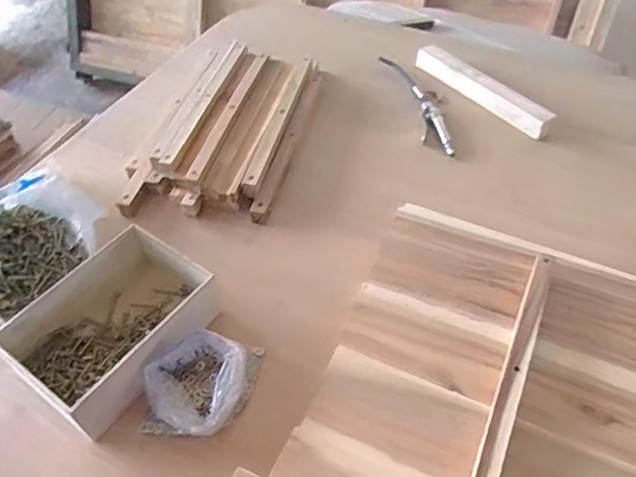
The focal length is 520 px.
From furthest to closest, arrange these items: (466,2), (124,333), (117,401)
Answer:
(466,2) → (124,333) → (117,401)

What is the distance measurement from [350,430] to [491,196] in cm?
41.4

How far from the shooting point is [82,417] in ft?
1.612

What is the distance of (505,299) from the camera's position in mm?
621

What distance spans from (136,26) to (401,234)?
1988 millimetres

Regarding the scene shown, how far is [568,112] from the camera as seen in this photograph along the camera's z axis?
2.935 feet

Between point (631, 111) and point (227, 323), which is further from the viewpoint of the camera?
point (631, 111)

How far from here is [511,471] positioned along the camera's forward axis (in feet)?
1.563

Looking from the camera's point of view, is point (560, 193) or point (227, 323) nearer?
point (227, 323)

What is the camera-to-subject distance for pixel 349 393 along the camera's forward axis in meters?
0.543

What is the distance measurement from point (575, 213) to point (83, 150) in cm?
73.7

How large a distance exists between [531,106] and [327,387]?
1.887 feet

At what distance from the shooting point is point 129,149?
2.629 ft

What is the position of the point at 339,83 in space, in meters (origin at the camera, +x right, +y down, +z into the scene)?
(0.038, -0.271, 0.918)

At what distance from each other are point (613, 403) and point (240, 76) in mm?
712

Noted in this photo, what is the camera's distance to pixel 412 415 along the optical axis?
21.06 inches

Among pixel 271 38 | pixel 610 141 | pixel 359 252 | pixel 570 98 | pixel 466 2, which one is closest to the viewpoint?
pixel 359 252

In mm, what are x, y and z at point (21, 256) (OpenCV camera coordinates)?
(-376, 22, 669)

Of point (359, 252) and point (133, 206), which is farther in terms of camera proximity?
point (133, 206)

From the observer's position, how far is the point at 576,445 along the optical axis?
0.500 meters

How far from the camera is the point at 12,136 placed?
5.692 ft

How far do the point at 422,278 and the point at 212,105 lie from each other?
43.3 centimetres

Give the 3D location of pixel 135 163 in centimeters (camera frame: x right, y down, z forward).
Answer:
(-26.7, -10.9, 76.6)
